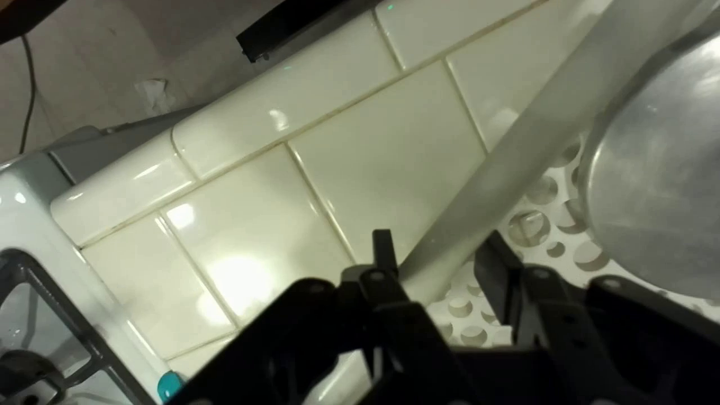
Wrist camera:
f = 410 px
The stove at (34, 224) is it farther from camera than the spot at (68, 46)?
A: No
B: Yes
A: No
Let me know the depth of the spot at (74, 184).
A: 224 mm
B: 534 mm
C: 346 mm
C: 346 mm
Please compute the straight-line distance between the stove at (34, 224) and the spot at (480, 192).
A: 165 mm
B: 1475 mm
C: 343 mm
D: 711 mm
C: 343 mm
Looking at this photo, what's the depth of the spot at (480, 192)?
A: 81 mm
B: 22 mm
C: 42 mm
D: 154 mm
D: 154 mm
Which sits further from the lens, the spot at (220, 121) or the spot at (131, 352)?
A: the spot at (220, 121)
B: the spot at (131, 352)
B: the spot at (131, 352)
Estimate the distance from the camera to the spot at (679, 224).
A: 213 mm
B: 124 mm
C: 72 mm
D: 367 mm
A: 213 mm
